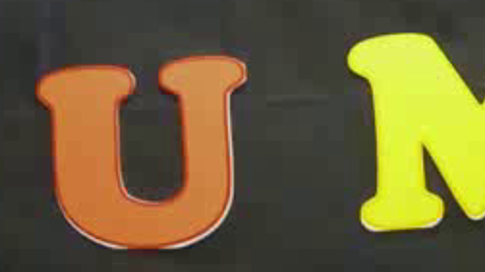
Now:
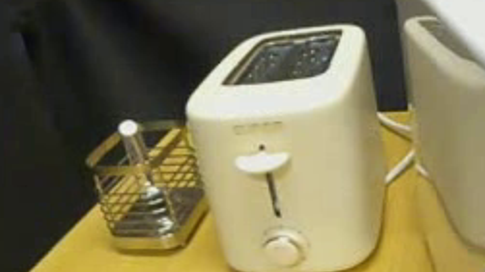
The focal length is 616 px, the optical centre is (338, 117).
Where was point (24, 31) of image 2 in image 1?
out of view
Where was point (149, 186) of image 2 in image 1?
out of view
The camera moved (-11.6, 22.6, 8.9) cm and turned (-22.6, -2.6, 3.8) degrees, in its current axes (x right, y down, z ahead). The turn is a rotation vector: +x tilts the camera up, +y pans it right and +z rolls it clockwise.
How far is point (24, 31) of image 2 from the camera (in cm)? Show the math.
Match in image 1: out of view, so can't triangulate
Depth by eye ≈ 74.8 cm
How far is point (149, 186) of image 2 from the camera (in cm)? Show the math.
Match in image 1: out of view, so can't triangulate
Depth by eye ≈ 46.5 cm
